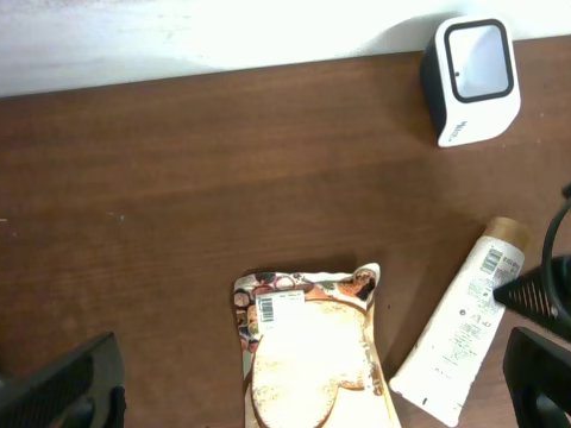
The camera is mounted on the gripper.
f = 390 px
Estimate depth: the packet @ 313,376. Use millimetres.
~374mm
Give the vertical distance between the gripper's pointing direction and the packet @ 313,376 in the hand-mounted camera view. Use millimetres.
down by 233mm
